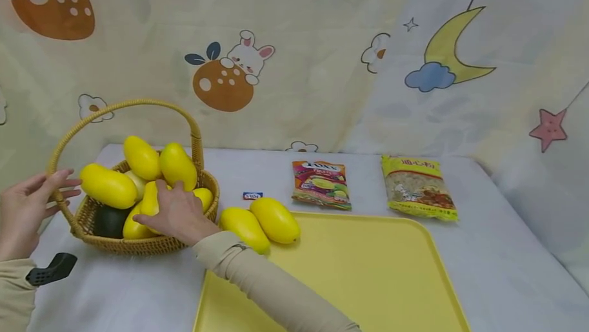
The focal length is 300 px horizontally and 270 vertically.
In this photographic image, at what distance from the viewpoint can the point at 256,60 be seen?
22.83 inches

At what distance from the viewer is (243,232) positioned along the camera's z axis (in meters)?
0.565

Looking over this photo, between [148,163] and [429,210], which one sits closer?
[148,163]

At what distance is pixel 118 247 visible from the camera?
19.41 inches

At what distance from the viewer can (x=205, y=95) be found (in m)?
0.659

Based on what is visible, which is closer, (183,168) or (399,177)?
(183,168)

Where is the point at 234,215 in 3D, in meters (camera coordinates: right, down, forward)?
(-0.119, 0.106, 0.587)

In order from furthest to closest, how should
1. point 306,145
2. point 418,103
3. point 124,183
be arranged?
point 306,145, point 418,103, point 124,183

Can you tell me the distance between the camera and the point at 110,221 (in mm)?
530

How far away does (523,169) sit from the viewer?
726 millimetres

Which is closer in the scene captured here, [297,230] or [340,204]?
[297,230]

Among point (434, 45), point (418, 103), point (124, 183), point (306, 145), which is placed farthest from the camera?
point (306, 145)

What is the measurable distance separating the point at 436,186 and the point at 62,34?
33.01 inches

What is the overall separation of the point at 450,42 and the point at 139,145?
2.194 feet

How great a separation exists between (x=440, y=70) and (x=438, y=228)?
14.73 inches

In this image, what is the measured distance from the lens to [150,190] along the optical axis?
509 mm

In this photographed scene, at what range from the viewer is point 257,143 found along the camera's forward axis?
2.597ft

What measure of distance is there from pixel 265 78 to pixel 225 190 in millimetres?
300

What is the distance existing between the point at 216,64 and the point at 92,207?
1.292 ft

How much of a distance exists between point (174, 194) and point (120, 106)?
0.167 m

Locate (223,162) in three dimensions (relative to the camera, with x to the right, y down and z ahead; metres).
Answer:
(-0.186, -0.009, 0.775)

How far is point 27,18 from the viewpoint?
489 millimetres

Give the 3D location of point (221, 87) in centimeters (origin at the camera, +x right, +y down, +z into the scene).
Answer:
(-15.9, -19.0, 64.0)
